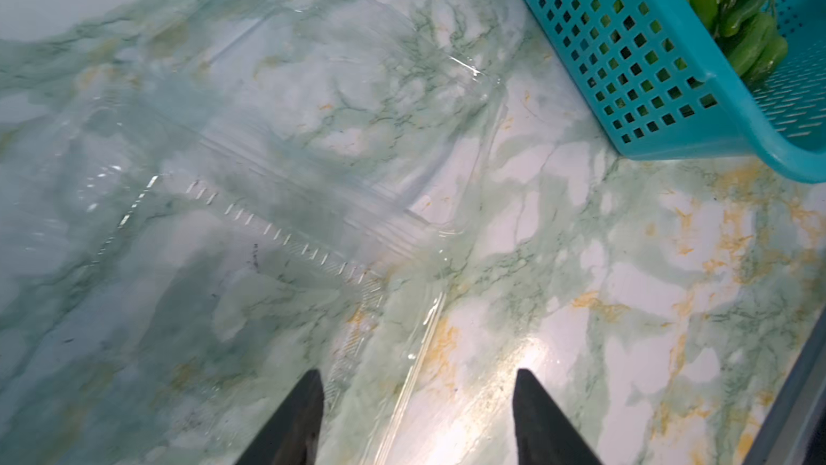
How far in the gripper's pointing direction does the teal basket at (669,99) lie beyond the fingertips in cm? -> ~12.7 cm
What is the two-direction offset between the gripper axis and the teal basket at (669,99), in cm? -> 13.7 cm to the right, 4.0 cm up
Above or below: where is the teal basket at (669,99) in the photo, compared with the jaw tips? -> above
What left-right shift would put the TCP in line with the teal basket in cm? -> 13.7 cm to the right
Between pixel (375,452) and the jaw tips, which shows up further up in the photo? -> the jaw tips
